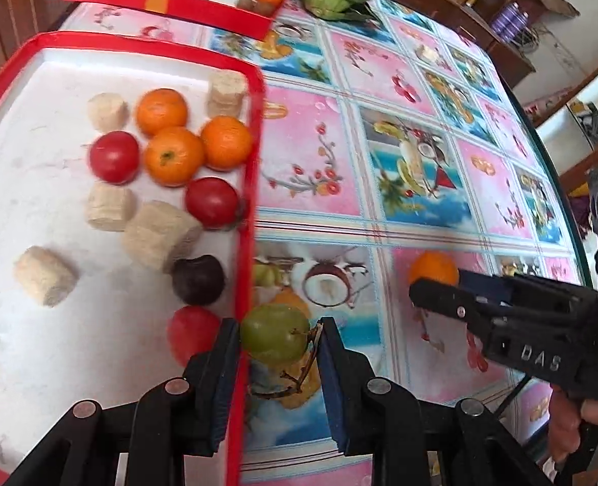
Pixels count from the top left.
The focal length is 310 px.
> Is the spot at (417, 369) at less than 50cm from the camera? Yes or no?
yes
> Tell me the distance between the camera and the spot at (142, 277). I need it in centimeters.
~15.6cm
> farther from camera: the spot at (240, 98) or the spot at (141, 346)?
the spot at (240, 98)
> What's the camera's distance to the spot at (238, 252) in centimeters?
~17.7cm
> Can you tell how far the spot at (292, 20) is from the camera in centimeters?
~32.6cm
